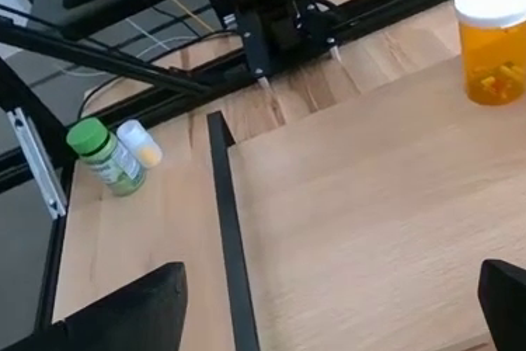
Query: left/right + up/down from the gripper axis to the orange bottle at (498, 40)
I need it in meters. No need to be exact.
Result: right: 0.10 meters, up: 0.05 meters
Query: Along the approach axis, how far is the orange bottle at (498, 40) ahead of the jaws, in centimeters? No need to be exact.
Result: about 17 centimeters
